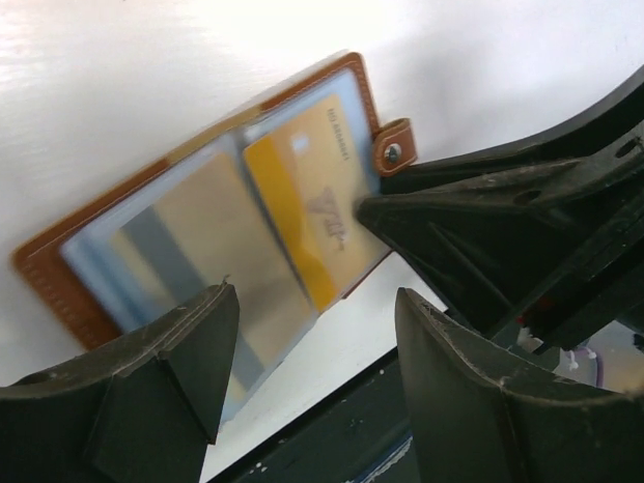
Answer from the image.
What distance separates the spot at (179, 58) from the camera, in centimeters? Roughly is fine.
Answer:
16 cm
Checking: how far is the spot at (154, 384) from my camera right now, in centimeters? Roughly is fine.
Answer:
8 cm
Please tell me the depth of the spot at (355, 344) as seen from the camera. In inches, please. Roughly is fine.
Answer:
10 in
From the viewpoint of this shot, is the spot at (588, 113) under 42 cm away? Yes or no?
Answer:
yes
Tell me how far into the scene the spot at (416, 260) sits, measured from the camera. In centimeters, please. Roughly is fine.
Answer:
20 cm
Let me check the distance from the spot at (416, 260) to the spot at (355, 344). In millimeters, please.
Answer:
68 mm
